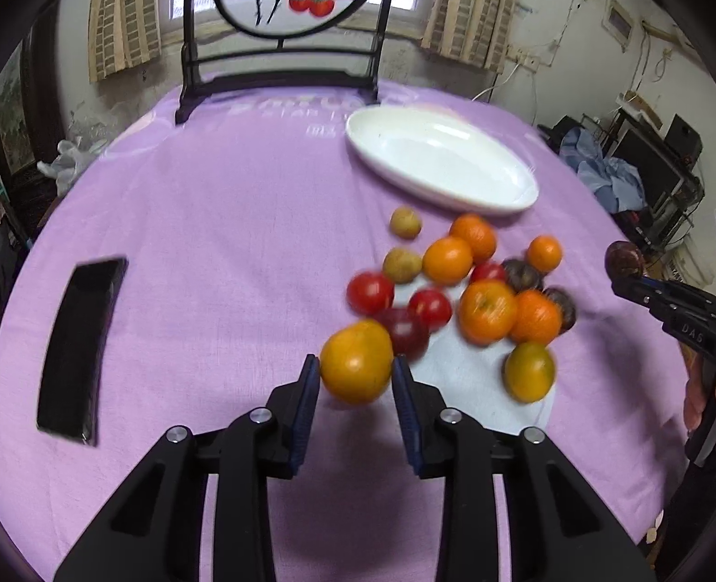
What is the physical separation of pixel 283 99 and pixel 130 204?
1.078ft

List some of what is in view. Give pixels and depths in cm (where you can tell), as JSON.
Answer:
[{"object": "flat black slab", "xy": [80, 345]}, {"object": "yellow-orange fruit", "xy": [356, 361], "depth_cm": 10.9}, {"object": "white oval plate", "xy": [518, 199]}, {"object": "purple tablecloth", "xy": [221, 212], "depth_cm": 22.6}]

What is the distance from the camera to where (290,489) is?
4.76 inches

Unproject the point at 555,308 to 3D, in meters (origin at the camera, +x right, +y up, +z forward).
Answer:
(0.147, -0.013, 0.172)

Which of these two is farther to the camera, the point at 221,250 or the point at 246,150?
the point at 246,150

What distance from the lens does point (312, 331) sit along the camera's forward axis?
178mm

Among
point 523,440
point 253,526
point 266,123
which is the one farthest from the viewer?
point 266,123

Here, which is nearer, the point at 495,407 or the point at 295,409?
the point at 295,409

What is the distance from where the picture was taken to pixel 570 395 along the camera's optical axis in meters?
0.171

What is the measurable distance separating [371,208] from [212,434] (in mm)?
228

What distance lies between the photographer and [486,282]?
180 millimetres

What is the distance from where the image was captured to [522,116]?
100.7 cm

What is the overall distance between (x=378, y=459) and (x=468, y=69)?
1.332m

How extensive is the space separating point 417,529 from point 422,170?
0.341 metres

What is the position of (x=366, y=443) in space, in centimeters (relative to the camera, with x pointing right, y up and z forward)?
(0.5, -8.6, 14.2)

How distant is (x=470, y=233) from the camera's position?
0.701 feet

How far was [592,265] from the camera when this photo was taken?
26.9cm

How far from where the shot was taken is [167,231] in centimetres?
20.5
